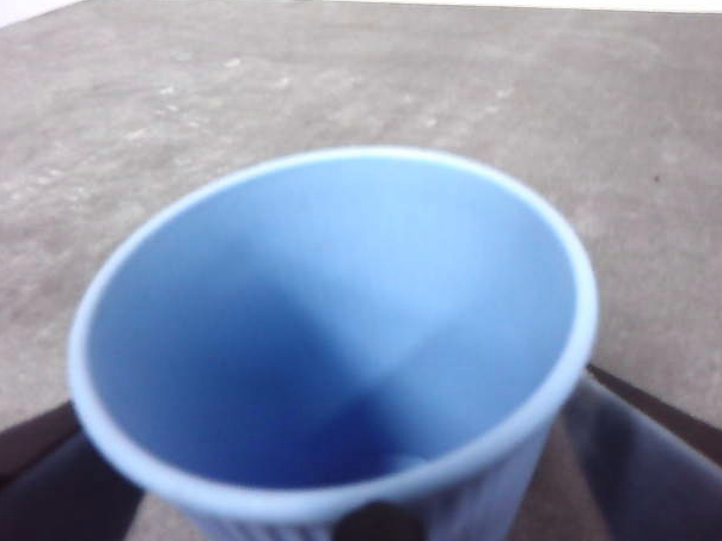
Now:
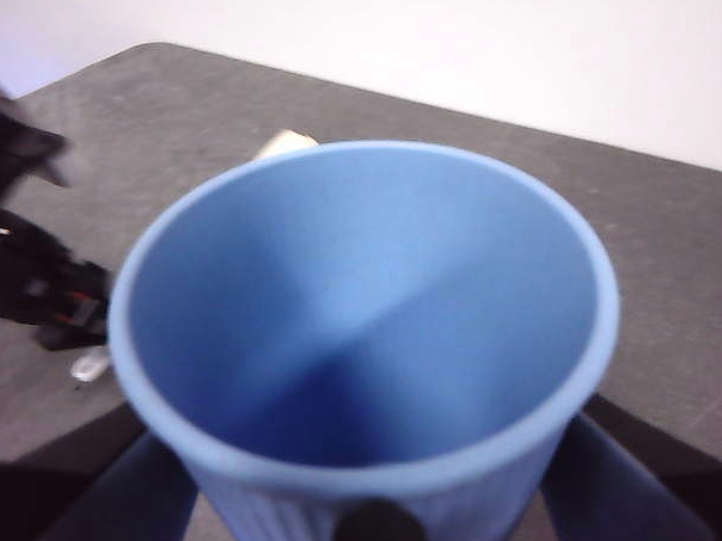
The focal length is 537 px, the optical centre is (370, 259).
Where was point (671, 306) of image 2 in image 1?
out of view
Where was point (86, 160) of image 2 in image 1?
out of view
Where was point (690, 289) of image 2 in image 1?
out of view
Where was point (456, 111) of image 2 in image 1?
[486, 5]
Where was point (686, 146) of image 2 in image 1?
out of view
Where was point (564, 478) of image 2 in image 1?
on the gripper
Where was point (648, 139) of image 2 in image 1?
out of view
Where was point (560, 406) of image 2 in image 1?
on the gripper
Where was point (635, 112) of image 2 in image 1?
out of view
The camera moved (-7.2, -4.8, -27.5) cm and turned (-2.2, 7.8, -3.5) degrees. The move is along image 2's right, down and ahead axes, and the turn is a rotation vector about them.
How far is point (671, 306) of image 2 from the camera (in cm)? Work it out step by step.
In image 1: out of view, so can't triangulate
Estimated depth: about 53.2 cm
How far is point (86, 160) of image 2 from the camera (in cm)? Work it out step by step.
In image 1: out of view, so can't triangulate
Estimated depth: about 69.3 cm
